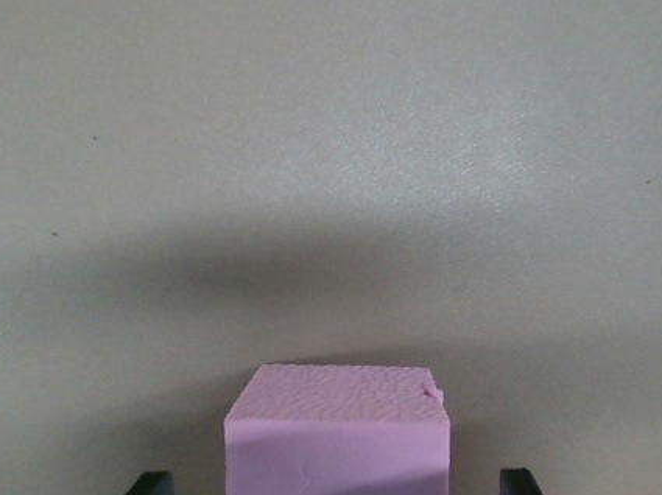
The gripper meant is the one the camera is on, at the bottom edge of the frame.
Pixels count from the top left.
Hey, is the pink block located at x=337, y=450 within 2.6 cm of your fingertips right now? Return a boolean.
true
